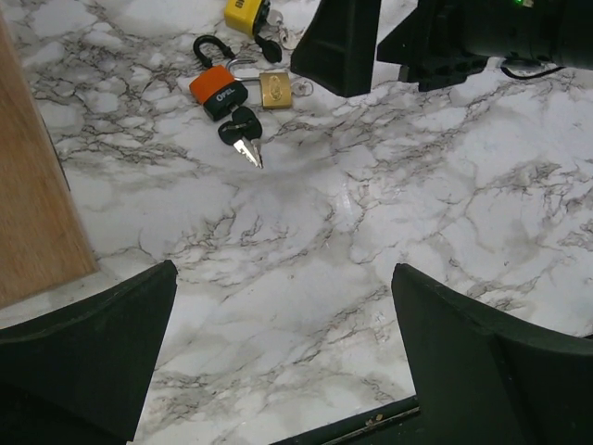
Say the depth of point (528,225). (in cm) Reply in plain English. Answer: I'd say 43.6cm.
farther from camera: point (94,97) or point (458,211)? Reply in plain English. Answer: Point (458,211) is further.
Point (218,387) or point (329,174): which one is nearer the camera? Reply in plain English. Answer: Looks like point (218,387).
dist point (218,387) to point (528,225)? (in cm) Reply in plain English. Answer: My estimate is 39.8cm.
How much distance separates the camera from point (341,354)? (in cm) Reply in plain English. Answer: Close to 36.9cm.
